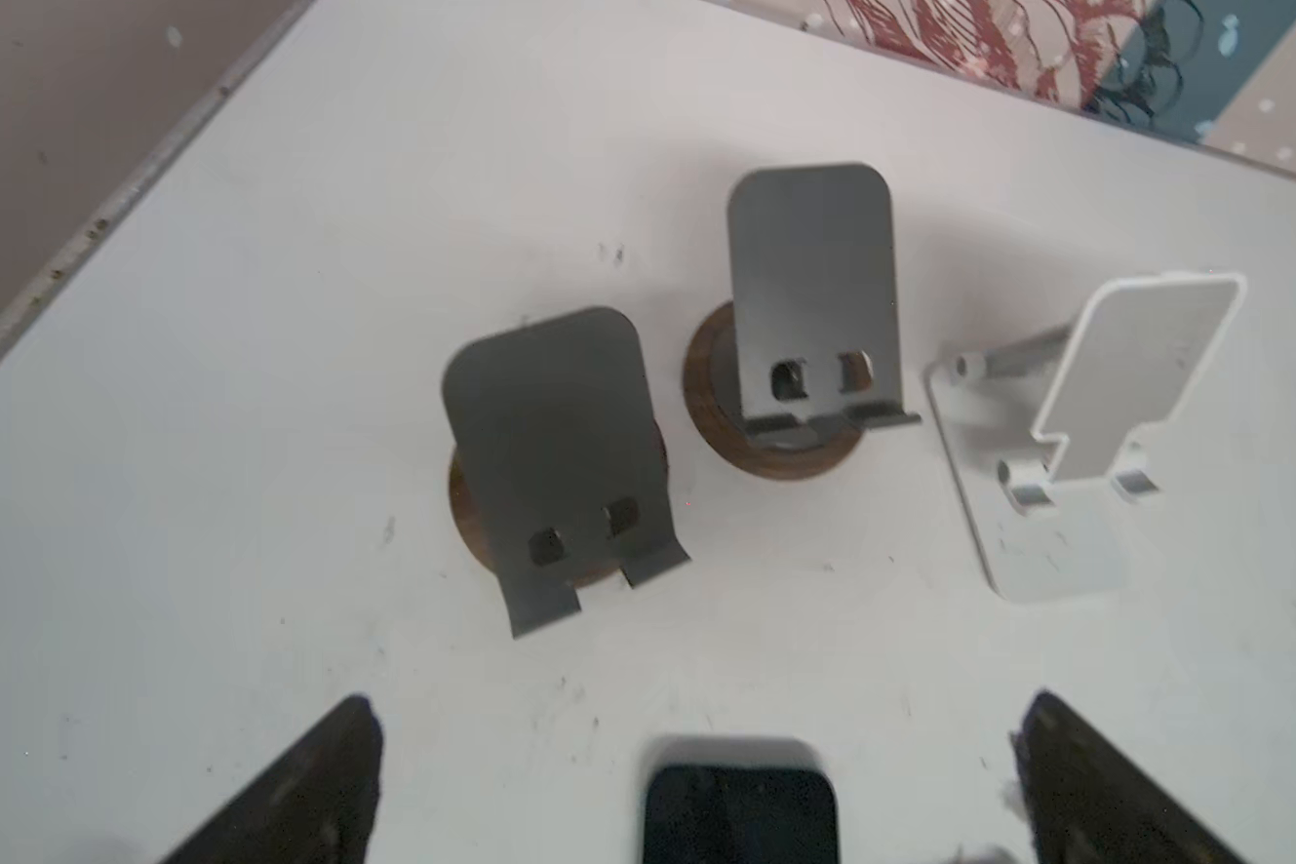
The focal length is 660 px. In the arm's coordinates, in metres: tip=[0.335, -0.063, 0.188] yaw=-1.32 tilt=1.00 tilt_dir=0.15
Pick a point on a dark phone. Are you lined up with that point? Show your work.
Dark phone: at (740, 860)
Where the gripper would land, going straight down: (622, 745)
Offset right in the picture ≈ 0.044 m
Offset up in the picture ≈ -0.034 m
Picture right, in the arm's axes = (cos(yaw), sin(yaw)) = (cos(-1.32), sin(-1.32)) = (0.248, -0.969)
Picture up, in the arm's axes = (-sin(yaw), cos(yaw)) = (0.969, 0.248)
Move = offset right * picture right + offset up * picture up = 0.044 * (0.248, -0.969) + (-0.034) * (0.969, 0.248) = (-0.022, -0.051) m
Goal = tip + move = (0.335, -0.063) + (-0.022, -0.051) = (0.313, -0.114) m
Length of the move = sqrt((-0.022)^2 + (-0.051)^2) = 0.056 m
Lined up (within 0.02 m)? 0.056 >= 0.02, so no
